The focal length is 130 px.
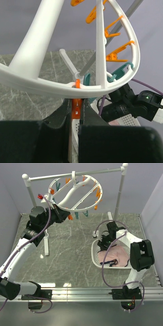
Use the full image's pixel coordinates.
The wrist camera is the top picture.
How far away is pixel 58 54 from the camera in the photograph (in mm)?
734

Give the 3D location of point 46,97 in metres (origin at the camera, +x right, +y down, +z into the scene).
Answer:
(-0.148, 0.070, 0.563)

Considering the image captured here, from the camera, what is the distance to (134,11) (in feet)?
1.31

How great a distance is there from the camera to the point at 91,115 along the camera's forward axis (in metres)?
0.09

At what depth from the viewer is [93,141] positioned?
0.099 ft

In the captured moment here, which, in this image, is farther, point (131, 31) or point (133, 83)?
point (133, 83)

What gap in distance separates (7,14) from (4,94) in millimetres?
277

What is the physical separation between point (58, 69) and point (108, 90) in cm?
55.2

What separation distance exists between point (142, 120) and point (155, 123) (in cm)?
7.2

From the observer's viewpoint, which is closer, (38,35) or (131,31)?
(38,35)

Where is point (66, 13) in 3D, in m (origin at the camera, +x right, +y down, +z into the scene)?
(-0.064, -0.285, 0.553)

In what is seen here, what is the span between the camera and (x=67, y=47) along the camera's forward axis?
769 millimetres

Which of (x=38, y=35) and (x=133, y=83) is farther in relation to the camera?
(x=133, y=83)

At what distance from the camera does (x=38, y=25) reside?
147mm

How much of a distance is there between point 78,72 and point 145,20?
1.466 ft

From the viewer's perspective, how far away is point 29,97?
52.9 centimetres

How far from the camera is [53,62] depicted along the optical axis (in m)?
0.69

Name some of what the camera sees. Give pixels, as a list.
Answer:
- orange clip (76, 104)
- hanger (54, 88)
